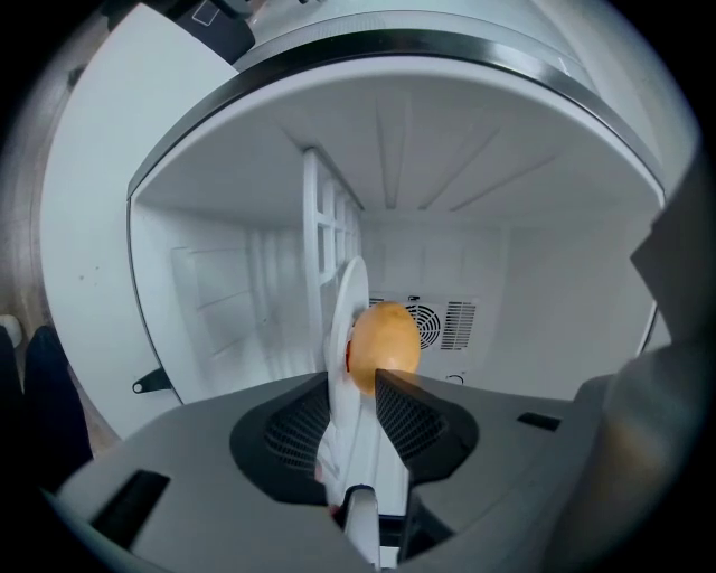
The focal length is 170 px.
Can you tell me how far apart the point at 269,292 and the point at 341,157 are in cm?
23.8

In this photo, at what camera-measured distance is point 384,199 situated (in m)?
0.156

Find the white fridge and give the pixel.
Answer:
[225,303]

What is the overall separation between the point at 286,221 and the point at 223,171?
0.141 meters

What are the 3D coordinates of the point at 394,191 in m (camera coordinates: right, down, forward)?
(0.031, -0.082, 0.133)

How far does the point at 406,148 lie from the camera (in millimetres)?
68

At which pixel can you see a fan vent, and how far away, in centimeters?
(435, 326), 24.7 centimeters

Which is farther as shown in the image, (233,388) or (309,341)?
(309,341)

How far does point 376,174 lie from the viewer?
0.326 feet

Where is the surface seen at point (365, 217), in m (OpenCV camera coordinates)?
(0.010, -0.097, 0.226)

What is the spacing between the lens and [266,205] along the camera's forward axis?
0.479 ft

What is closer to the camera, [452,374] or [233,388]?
[233,388]

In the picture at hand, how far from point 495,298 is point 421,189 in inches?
8.29

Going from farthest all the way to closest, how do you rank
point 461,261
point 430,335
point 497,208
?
point 430,335
point 461,261
point 497,208

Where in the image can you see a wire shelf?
(327, 229)

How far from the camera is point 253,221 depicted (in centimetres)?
19.4

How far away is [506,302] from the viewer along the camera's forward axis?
20.4 centimetres

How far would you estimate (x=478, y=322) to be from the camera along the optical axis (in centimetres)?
23.3

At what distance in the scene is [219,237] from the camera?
0.541 ft

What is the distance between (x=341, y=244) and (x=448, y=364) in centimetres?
26.9
